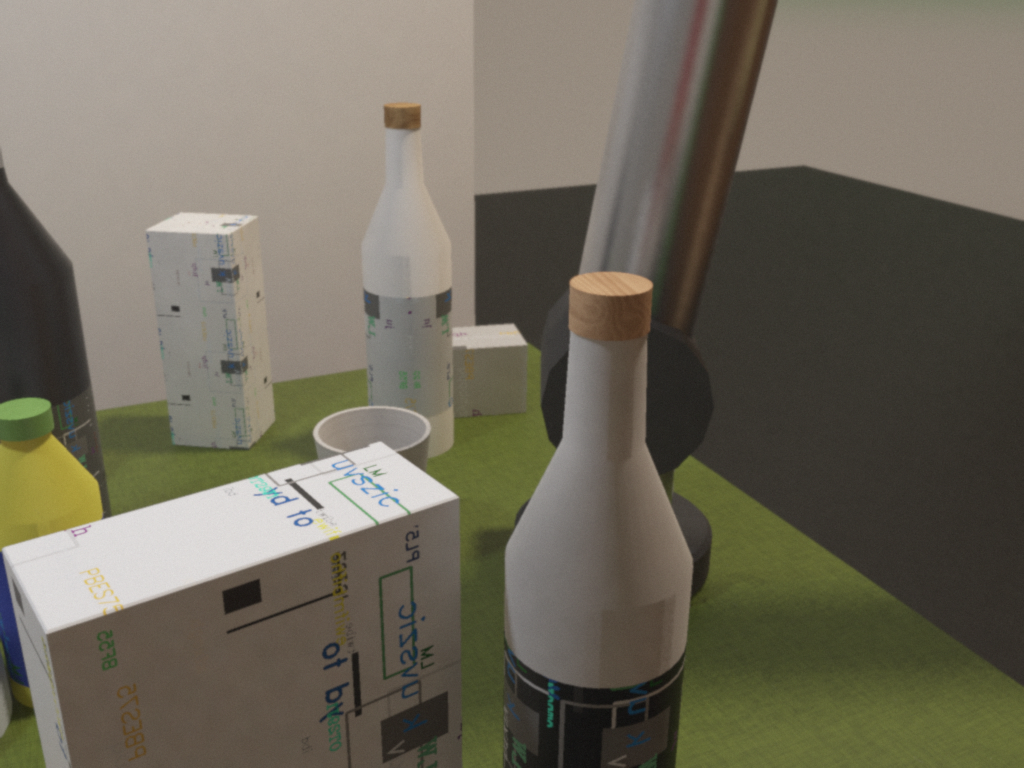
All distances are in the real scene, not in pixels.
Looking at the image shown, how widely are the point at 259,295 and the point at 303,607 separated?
0.59m

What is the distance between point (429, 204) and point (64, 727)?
58.7 centimetres

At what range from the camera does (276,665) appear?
0.38m

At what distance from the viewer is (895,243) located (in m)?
4.78

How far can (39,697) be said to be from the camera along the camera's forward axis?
0.38m

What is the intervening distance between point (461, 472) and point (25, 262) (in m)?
0.41

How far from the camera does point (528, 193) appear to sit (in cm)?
572.9

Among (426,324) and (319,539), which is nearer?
(319,539)

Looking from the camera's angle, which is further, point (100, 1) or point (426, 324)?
point (100, 1)

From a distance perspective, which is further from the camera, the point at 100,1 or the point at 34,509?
the point at 100,1

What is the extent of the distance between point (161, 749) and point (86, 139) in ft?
2.89

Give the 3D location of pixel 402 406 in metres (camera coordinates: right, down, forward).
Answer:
(-0.095, 0.019, 0.897)

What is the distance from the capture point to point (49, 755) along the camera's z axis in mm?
392

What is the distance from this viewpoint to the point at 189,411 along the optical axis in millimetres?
924

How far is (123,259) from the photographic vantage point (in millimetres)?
1146

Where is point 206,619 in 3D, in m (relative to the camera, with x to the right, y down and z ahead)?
(-0.106, 0.082, 0.360)

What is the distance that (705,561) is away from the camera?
723 millimetres
